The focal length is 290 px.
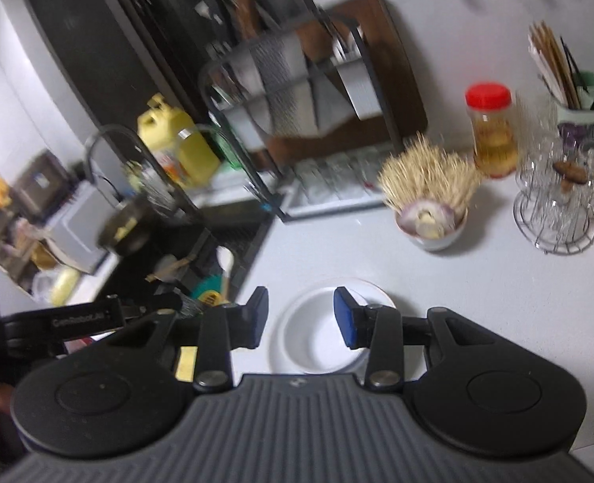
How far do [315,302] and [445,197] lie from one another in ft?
0.806

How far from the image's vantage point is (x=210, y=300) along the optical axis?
2.323 feet

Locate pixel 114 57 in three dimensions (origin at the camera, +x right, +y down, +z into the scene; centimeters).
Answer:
(-66.1, -64.3, 74.0)

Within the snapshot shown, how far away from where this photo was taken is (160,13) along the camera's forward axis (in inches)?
24.28

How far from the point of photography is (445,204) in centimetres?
37.7

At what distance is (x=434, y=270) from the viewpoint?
417 mm

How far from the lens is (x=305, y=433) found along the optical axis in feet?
0.141

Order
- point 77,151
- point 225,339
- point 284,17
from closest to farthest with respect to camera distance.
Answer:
point 225,339
point 284,17
point 77,151

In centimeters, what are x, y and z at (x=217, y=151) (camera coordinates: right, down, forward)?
(-27.0, -30.2, 93.8)

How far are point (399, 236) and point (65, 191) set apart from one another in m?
1.338

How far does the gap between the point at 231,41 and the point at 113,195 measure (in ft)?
3.176

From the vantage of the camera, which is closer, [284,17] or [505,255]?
[505,255]

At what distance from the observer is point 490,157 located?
1.481 feet

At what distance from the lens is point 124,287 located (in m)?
0.950

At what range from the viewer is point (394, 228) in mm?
510

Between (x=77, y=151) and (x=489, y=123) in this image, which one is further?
(x=77, y=151)

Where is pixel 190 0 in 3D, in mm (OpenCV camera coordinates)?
(-298, -657, 563)

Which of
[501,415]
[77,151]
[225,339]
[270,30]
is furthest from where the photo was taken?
[77,151]

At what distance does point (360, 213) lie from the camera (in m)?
0.577

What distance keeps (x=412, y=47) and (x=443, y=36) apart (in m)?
0.068

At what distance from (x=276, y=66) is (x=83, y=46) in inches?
38.70

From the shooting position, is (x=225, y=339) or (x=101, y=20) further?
(x=101, y=20)

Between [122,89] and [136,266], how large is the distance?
0.683m
